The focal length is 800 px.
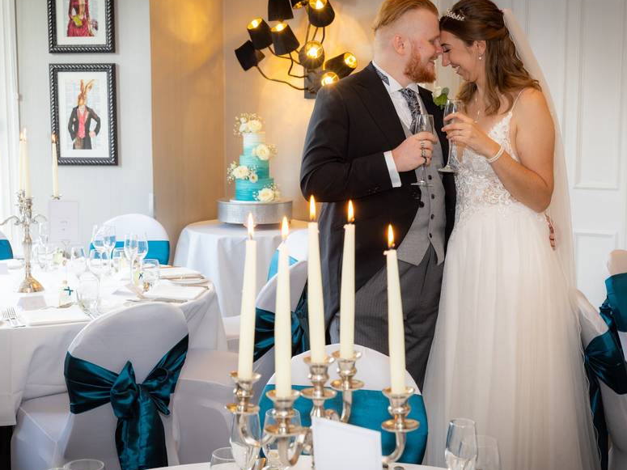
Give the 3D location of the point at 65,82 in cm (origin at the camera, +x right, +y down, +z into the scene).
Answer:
(-158, -97, 509)

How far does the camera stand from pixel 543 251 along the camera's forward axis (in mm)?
2761

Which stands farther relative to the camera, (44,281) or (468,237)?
(44,281)

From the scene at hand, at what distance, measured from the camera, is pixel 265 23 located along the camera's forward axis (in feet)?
18.3

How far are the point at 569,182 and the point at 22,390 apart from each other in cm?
376

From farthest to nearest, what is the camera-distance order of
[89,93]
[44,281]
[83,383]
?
[89,93]
[44,281]
[83,383]

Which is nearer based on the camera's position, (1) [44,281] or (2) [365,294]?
(2) [365,294]

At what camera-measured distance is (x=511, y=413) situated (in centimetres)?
268

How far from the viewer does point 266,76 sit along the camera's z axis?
19.3 ft

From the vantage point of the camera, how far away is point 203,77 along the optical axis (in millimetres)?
5741

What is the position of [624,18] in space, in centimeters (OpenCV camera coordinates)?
(195, -136, 506)

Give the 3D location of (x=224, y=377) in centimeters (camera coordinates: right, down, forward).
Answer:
(-34, 54, 305)

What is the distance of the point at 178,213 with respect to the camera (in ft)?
17.9

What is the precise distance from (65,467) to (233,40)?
198 inches

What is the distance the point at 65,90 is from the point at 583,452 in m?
3.82

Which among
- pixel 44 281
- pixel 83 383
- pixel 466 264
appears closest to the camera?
pixel 83 383

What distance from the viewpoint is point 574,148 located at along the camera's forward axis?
207 inches

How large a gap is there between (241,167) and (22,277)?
2082 mm

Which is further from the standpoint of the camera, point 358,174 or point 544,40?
point 544,40

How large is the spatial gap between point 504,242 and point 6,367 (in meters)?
1.74

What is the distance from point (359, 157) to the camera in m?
2.73

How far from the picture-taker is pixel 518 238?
277 centimetres

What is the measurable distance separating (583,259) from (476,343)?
2.81 m
